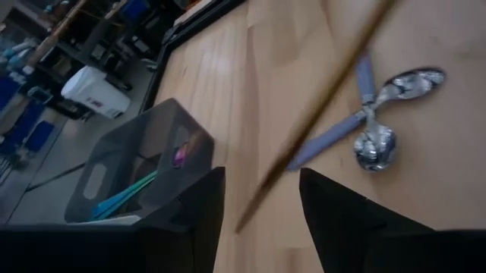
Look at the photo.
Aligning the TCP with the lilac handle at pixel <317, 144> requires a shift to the right.
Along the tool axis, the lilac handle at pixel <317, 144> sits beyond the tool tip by 13.5cm.
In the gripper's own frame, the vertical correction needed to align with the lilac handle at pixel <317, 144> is 3.5cm down.
